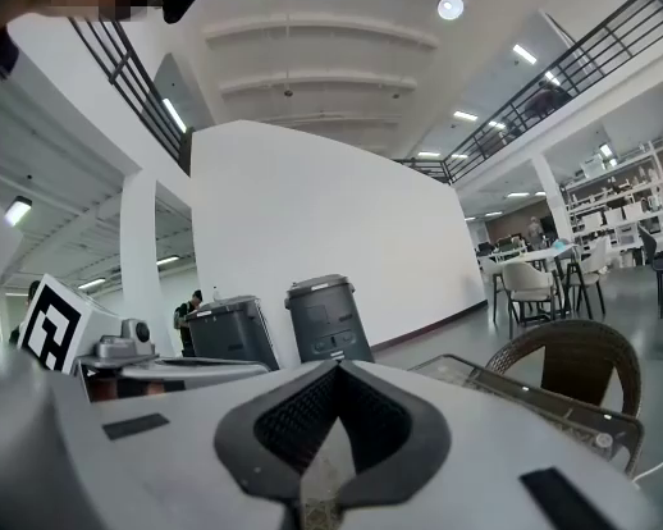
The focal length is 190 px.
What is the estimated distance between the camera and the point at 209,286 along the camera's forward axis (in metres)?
1.972

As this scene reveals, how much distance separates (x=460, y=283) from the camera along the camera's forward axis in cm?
247.6

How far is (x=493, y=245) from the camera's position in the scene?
19.132 feet

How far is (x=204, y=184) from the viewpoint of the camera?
2.091 metres

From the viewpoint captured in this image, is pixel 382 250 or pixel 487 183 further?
pixel 487 183

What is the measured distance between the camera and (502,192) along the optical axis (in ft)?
13.735

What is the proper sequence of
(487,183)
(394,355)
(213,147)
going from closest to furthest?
(394,355), (213,147), (487,183)

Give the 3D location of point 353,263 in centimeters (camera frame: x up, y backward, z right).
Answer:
(2.1, -222.8, 26.0)

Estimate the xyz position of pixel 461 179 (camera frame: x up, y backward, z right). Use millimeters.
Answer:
(2136, -4005, 3224)

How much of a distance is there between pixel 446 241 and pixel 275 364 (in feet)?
8.660

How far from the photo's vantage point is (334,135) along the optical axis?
546.6cm

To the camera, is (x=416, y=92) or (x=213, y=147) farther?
(x=416, y=92)

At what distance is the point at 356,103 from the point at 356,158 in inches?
151.96

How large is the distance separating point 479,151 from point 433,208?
3329mm

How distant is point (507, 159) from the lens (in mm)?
2716

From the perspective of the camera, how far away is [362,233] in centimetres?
229.6

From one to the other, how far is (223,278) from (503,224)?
8.266m

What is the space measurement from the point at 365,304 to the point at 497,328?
1.571 meters

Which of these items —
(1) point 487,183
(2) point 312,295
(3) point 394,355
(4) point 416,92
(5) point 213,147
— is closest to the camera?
(2) point 312,295

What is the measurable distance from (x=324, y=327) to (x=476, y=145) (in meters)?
5.709

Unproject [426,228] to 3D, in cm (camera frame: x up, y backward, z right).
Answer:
(50.8, -247.7, 132.1)

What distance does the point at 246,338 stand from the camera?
1333 mm

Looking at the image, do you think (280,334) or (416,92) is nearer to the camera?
(280,334)
